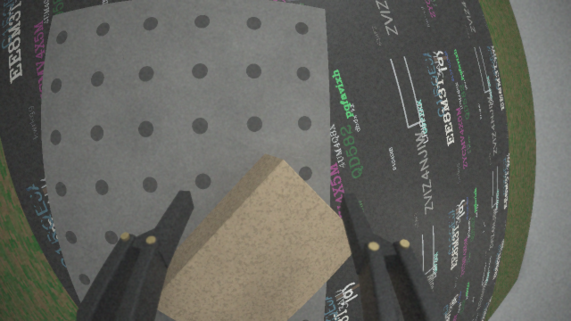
Query: How far is the box at (x=256, y=251) from where the picture was taken, in metres?
Result: Approx. 0.170 m
Query: From the camera, how far is the surface at (x=336, y=173), in metres?
Result: Approx. 0.249 m
Query: Do you think the surface at (x=454, y=9) or the surface at (x=308, y=219) is closer to the camera?
Result: The surface at (x=308, y=219)
Query: Report the depth value at the surface at (x=115, y=27). Answer in metres.
Result: Approx. 0.161 m
Query: Relative to the camera, is the surface at (x=371, y=183) nearer than the surface at (x=194, y=143)? (yes/no)
Result: No
Query: Work out how far the surface at (x=349, y=71) is from the camera's viewpoint. Answer in metres.
Result: Approx. 0.242 m
Query: How far apart are the box at (x=256, y=251) and the surface at (x=336, y=173) in real space, point to point, in metres?
Result: Approx. 0.121 m
